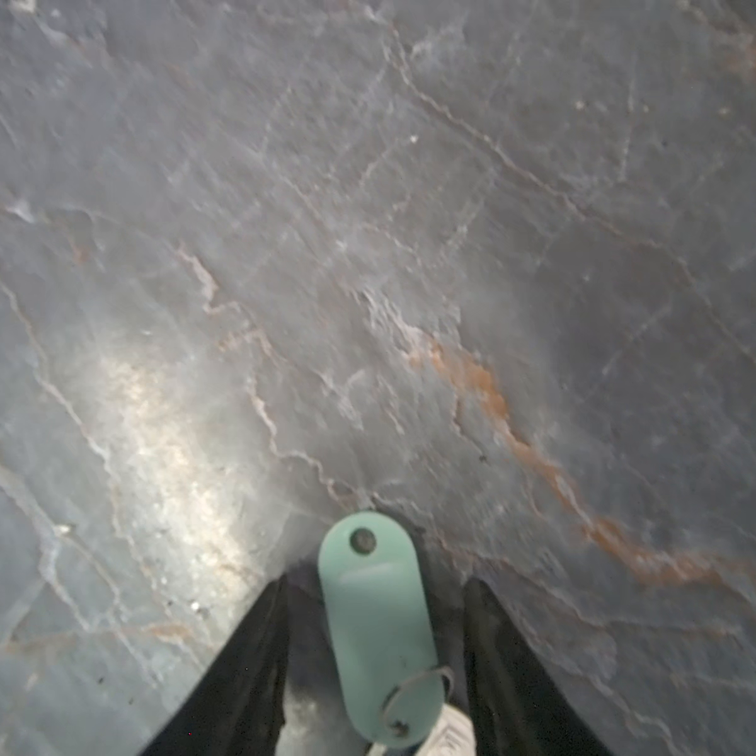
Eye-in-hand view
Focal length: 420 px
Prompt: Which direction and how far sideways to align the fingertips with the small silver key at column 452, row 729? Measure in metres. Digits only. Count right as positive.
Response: 0.019

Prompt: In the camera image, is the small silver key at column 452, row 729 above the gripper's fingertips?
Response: no

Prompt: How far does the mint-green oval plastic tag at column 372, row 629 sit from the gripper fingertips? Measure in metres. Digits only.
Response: 0.005

